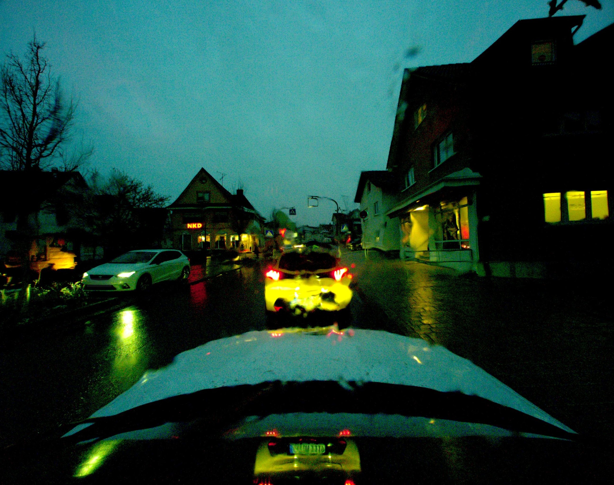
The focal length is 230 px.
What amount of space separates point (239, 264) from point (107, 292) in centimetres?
1045

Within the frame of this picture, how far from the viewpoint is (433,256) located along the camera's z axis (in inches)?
448

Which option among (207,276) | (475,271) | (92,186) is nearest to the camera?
(92,186)

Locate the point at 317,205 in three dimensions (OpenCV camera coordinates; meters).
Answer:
(0.56, -3.40, 22.27)

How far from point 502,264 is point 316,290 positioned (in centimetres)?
784

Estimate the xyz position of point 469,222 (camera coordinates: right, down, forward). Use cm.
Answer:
(595, -68, 863)

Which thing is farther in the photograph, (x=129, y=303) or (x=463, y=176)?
(x=463, y=176)

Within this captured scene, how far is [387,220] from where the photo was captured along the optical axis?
833 inches

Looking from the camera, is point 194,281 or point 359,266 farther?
point 359,266

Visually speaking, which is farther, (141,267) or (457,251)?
(457,251)

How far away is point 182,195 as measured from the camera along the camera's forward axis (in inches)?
1342

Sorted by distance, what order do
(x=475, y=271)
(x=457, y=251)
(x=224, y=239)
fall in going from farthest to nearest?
(x=224, y=239) → (x=457, y=251) → (x=475, y=271)

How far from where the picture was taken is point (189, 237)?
3377cm

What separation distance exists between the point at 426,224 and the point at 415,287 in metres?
8.16

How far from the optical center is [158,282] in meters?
8.56

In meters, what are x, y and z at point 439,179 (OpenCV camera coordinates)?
(4.69, -2.23, 8.44)

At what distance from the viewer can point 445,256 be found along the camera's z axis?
34.5 ft

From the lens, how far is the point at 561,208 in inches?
327

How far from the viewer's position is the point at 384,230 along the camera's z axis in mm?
21156

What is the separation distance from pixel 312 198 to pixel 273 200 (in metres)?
7.85

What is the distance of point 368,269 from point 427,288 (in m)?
5.02

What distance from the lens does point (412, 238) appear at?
13.8 metres

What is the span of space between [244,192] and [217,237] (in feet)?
56.3
